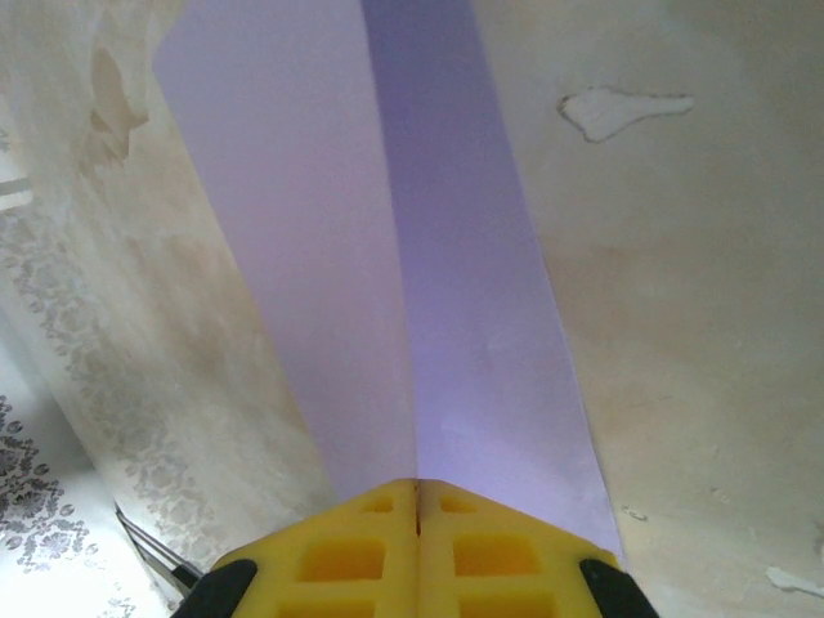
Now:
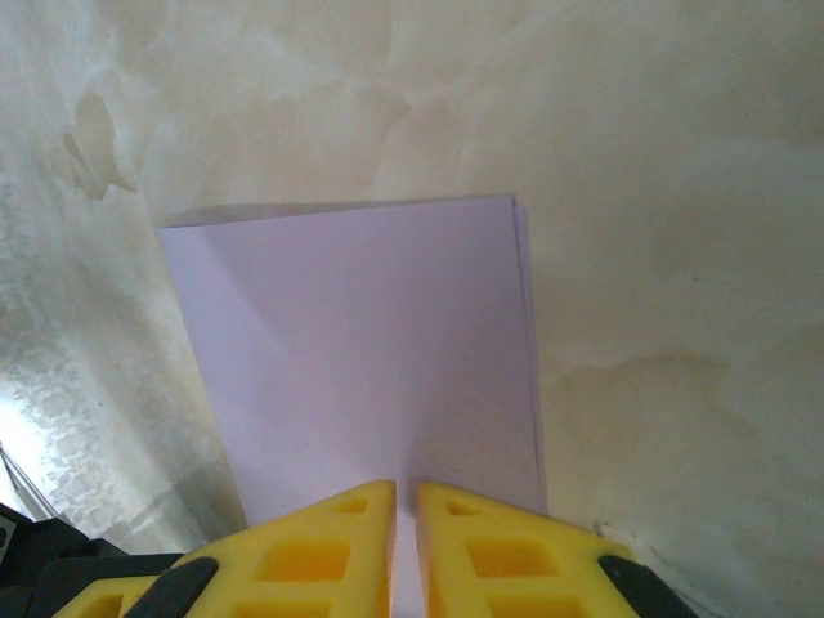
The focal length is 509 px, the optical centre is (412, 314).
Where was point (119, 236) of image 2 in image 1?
[148, 178]
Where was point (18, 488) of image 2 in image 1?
[147, 558]
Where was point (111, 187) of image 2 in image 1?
[131, 133]
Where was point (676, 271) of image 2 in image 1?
out of view
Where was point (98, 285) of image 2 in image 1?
[146, 249]
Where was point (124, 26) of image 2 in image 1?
out of view
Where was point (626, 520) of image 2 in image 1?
[575, 71]
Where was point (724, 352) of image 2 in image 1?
out of view
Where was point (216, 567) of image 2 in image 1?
on the gripper
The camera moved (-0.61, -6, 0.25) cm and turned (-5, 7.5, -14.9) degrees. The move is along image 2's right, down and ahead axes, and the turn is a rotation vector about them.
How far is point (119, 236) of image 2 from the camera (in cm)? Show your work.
In image 1: (148, 178)
Lens distortion: small
Corrected for the turn = (148, 178) rotated by (5, -7.5, 14.9) degrees = (103, 36)
Parallax in y = 36 - 236 = -200 px
Pixels from centre = 36 - 314 = -278 px
Depth = (focal length * move down - pixels from centre * move ahead) / parallax = (509 * (-6) - (-278) * 0.25) / (-200) = (-3054 - (-69.5)) / (-200) = -2984.5 / (-200) = 14.9 cm
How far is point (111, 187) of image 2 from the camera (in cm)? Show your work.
In image 1: (131, 133)
Lens distortion: small
Corrected for the turn = (131, 133) rotated by (5, -7.5, 14.9) degrees = (94, -21)
Parallax in y = -21 - 187 = -208 px
Pixels from centre = -21 - 314 = -335 px
Depth = (focal length * move down - pixels from centre * move ahead) / parallax = (509 * (-6) - (-335) * 0.25) / (-208) = (-3054 - (-83.75)) / (-208) = -2970.25 / (-208) = 14.3 cm
